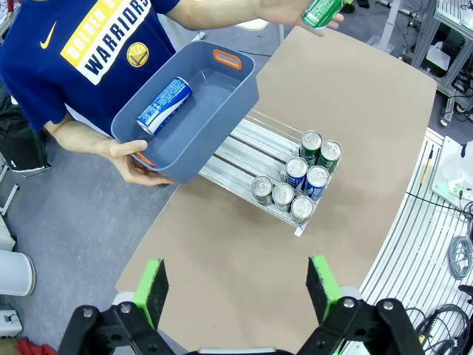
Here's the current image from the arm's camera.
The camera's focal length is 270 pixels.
Please compute the straight-line distance between the dispenser at column 244, row 151 and the blue can at column 164, row 106. Use mm. Roughly is fine. Digits only. Answer: 298
From end to end, how long is the blue can? Use mm. Roughly is fine. Digits only. Answer: 144
camera to the dispenser distance pls
Use mm. Roughly is fine. Digits only. Answer: 780
